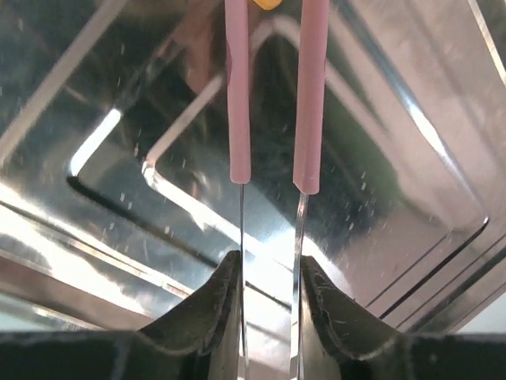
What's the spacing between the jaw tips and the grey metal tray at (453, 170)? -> 0.136 m
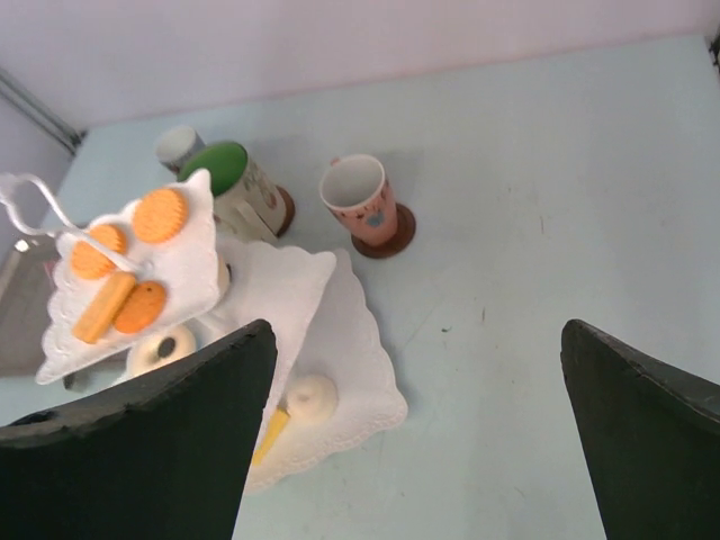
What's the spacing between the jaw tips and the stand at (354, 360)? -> 0.437 m
